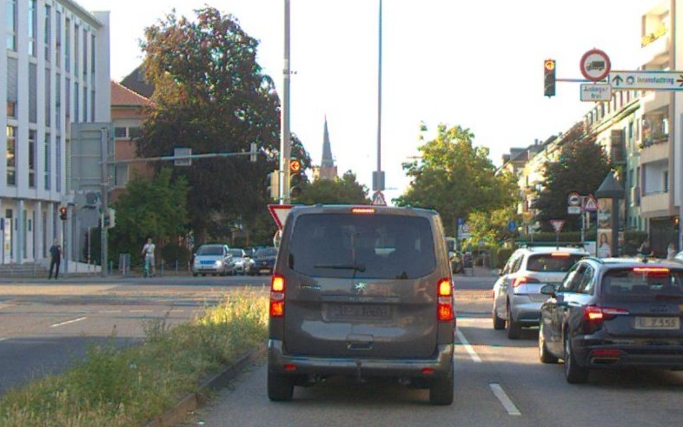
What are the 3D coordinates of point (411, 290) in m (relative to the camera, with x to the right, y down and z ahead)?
(0.67, 0.69, 13.25)

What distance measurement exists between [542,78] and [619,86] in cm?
181

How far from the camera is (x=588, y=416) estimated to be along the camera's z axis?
13188 mm

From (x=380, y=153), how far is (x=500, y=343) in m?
44.0

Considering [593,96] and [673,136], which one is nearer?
[593,96]

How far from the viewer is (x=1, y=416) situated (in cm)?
1064

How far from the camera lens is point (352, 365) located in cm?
1319

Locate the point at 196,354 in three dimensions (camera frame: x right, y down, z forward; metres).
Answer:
(-1.70, 1.59, 16.62)

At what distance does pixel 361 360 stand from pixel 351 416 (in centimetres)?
74

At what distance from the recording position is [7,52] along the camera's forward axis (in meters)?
78.7

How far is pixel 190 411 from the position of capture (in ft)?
41.7

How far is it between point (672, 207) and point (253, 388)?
64.6 metres

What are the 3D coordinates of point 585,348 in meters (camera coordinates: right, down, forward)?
(2.74, 1.44, 15.66)

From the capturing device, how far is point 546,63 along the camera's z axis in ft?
107

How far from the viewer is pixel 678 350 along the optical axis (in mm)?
15394

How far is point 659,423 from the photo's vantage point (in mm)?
12529

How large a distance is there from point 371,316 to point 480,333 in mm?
12556

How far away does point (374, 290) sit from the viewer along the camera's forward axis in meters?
13.3

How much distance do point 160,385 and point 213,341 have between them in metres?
7.22
